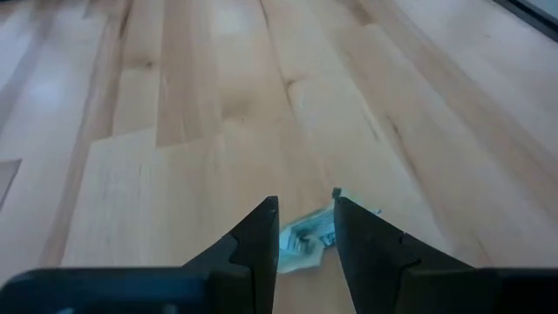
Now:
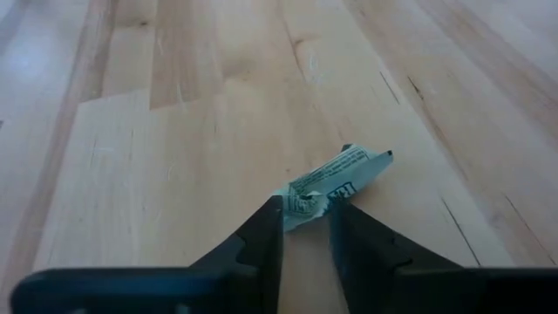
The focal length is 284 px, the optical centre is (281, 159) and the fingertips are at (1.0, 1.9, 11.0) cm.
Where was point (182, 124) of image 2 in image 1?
[186, 162]
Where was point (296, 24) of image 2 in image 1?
[289, 66]
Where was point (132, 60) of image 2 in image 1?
[139, 100]
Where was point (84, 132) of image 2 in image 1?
[96, 169]
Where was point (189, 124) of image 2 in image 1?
[192, 162]
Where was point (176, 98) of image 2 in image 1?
[180, 136]
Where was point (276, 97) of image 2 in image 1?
[270, 136]
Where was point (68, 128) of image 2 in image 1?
[82, 166]
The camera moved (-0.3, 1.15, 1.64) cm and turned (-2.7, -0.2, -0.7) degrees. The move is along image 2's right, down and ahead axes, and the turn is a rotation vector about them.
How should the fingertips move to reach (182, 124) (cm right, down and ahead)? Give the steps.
In image 1: (186, 162)
Lens distortion: small
Without the rotation = (186, 162) rotated by (2.7, 0.2, 0.7) degrees = (187, 147)
Disparity in y = 147 − 124 = 23 px
Pixels from centre = 147 − 159 = -12 px
Depth = (focal length × move down − pixels from centre × move ahead) ÷ disparity = (284 × 1.15 − (-12) × 1.64) ÷ 23 = (326.6 − (-19.68)) ÷ 23 = 346.28 ÷ 23 = 15.1 cm
Right of the camera = (x − centre x) × depth ÷ focal length = (182 − 281) × 15.1 ÷ 284 = -5.3 cm
Down from the camera = (y − centre y) × depth ÷ focal length = (124 − 159) × 15.1 ÷ 284 = -1.9 cm
From the fingertips = (right, down, depth) − fingertips = (-5.3, -1.9, 15.1) − (1.0, 1.9, 11.0) = (-6.3, -3.8, 4.1) cm
Between the fingers? no
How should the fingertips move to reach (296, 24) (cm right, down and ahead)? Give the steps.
In image 1: (289, 66)
Lens distortion: small
Without the rotation = (289, 66) rotated by (2.7, 0.2, 0.7) degrees = (291, 51)
Disparity in y = 51 − 24 = 27 px
Pixels from centre = 51 − 159 = -108 px
Depth = (focal length × move down − pixels from centre × move ahead) ÷ disparity = (284 × 1.15 − (-108) × 1.64) ÷ 27 = (326.6 − (-177.12)) ÷ 27 = 503.72 ÷ 27 = 18.7 cm
Right of the camera = (x − centre x) × depth ÷ focal length = (296 − 281) × 18.7 ÷ 284 = 1.0 cm
Down from the camera = (y − centre y) × depth ÷ focal length = (24 − 159) × 18.7 ÷ 284 = -8.9 cm
From the fingertips = (right, down, depth) − fingertips = (1.0, -8.9, 18.7) − (1.0, 1.9, 11.0) = (0.0, -10.8, 7.7) cm
Between the fingers? no
